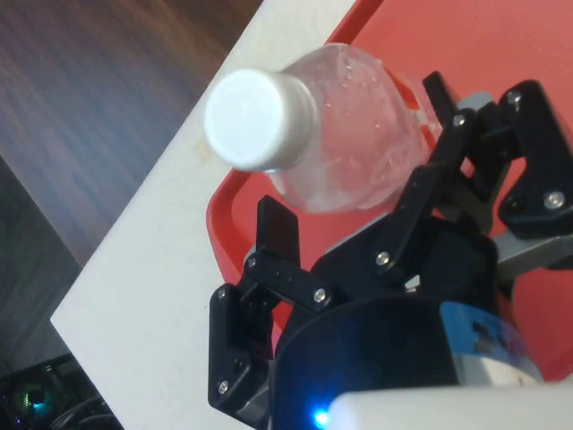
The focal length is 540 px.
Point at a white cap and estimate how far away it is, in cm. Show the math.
Location: (261, 116)
Edges: (205, 113), (314, 129)
Size in the image = √((314 − 205)² + (129 − 113)²) = 110 px
Real size ≈ 3.5 cm
Depth = focal length × real size / size in the image = 540 × 3.5 / 110 = 17.2 cm
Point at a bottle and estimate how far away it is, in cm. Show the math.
Location: (338, 133)
Edges: (281, 194), (361, 50)
Size in the image = √((361 − 281)² + (194 − 50)²) = 165 px
Real size ≈ 6.3 cm
Depth = focal length × real size / size in the image = 540 × 6.3 / 165 = 20.6 cm
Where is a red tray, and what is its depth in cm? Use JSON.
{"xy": [486, 45], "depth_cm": 34.7}
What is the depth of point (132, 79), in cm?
51.9
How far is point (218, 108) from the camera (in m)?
0.172
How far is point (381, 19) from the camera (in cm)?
37.9
